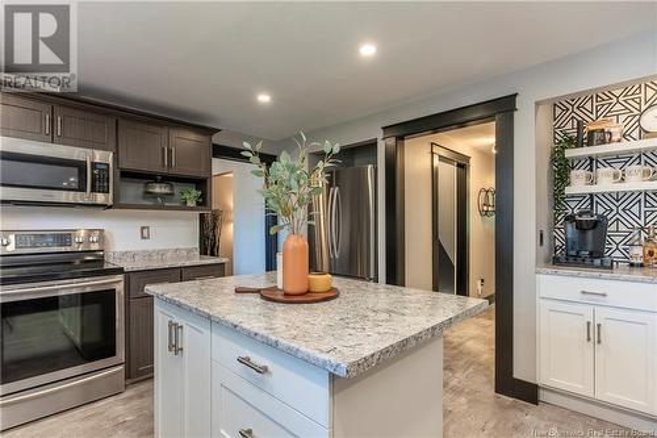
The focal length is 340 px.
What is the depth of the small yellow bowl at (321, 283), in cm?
164.6
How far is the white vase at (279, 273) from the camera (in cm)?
167.3
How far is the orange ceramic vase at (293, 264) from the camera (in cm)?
155.6
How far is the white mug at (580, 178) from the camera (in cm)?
260.7
